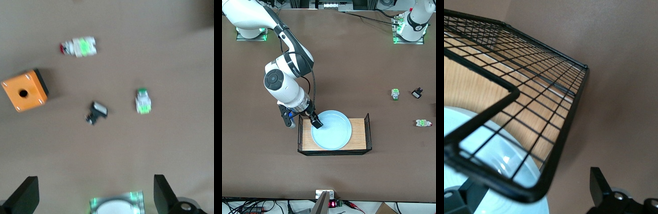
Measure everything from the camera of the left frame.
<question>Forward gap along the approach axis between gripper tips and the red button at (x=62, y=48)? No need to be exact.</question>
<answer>It's 32 cm.</answer>
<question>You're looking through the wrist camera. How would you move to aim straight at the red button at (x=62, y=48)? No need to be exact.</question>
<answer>10 cm left and 17 cm up.</answer>
